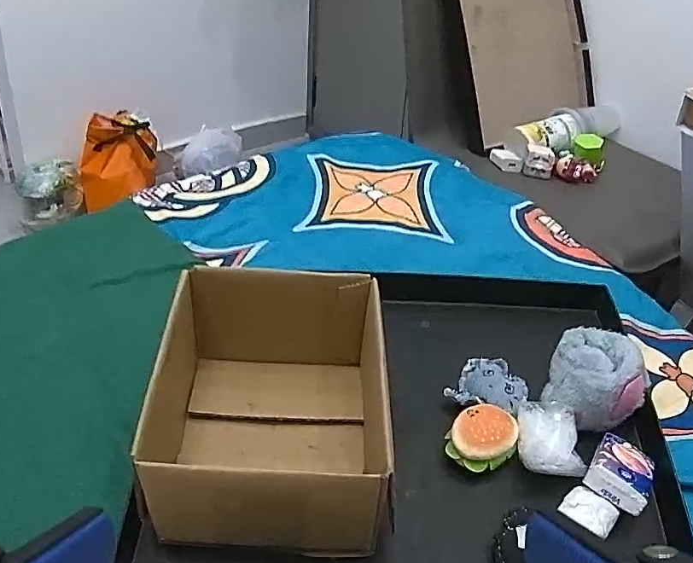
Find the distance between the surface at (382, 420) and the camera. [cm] 38.4
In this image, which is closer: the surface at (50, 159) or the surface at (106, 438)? surface at (106, 438)
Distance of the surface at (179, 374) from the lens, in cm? 46.3
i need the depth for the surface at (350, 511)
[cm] 35.3
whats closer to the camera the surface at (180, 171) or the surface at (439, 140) surface at (439, 140)
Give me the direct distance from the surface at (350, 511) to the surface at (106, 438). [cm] 23.5
